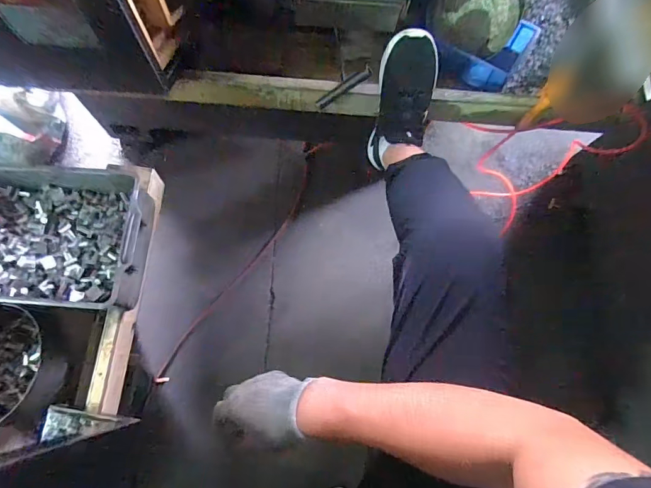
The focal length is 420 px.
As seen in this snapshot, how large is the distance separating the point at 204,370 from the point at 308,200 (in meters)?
0.719

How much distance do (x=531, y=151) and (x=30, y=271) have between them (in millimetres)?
1727

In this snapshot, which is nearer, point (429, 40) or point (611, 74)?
point (429, 40)

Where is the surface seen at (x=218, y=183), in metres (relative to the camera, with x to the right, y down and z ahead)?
(-0.399, -0.226, 1.546)

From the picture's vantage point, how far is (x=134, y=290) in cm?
68.2

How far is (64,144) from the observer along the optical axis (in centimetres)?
163.3

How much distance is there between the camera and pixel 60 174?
72.5 centimetres

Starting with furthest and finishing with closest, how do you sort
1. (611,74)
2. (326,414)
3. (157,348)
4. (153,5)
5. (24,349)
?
(157,348) → (611,74) → (24,349) → (153,5) → (326,414)

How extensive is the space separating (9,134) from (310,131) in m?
1.079

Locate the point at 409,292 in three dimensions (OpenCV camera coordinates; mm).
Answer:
(95, 54, 475)

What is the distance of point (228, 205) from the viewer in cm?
156.3

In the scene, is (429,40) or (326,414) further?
(429,40)

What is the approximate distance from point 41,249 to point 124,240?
194mm

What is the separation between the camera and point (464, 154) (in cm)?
166.7

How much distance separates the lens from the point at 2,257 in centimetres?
68.8

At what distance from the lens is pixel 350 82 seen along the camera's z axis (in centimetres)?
84.6

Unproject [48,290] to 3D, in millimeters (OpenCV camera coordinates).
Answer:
(-457, 77, 674)

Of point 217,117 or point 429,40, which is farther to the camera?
point 217,117

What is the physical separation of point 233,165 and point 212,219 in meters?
0.217

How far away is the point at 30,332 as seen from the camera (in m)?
0.711

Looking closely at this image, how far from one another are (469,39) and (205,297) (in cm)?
117.0

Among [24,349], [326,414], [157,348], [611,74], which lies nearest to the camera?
[326,414]

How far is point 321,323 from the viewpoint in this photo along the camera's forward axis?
1497 mm
